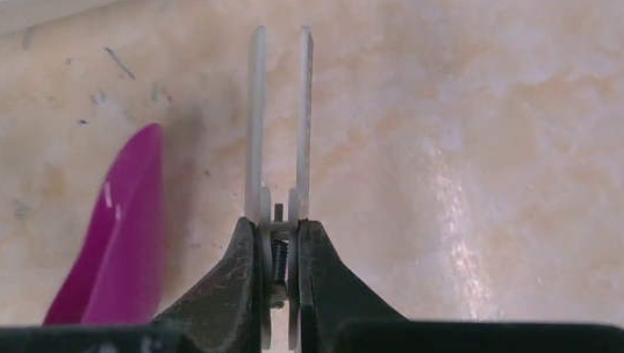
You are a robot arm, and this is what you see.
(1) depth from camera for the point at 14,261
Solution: Estimated at 28.3 cm.
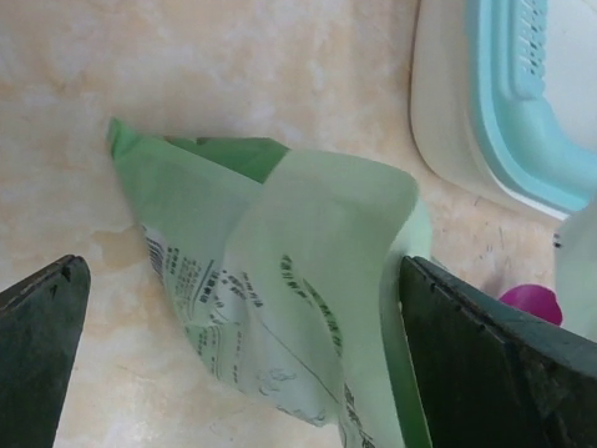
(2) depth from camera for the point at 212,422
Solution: Estimated at 39.8 cm.
